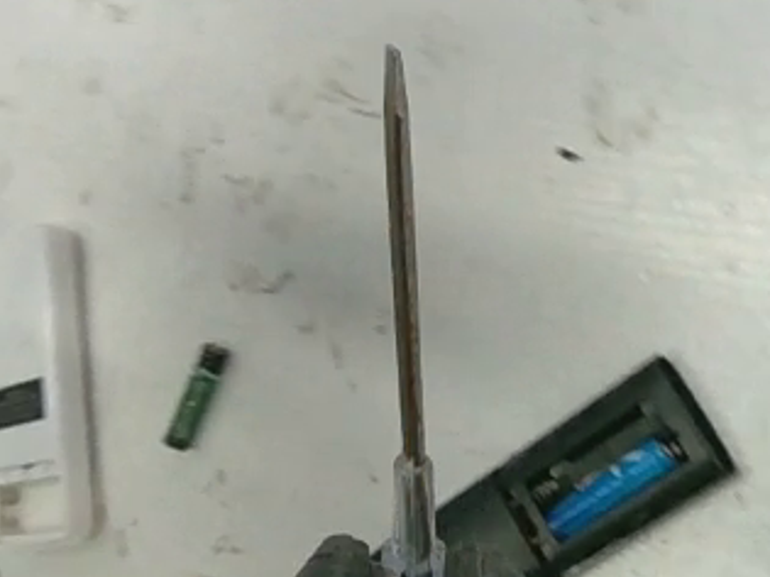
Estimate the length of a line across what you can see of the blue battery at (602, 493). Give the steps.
Real span ≈ 4.3 cm
Edges: (550, 528), (670, 448)
Apparent span = √((670 - 550)² + (528 - 448)²) = 144 px
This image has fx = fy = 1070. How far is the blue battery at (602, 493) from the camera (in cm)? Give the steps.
Depth = focal length × real span / apparent span = 1070 × 4.3 / 144 = 32.0 cm
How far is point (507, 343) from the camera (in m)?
0.334
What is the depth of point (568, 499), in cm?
31.1
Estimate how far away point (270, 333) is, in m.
0.388
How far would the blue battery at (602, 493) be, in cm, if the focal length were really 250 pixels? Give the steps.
Depth = focal length × real span / apparent span = 250 × 4.3 / 144 = 7.5 cm
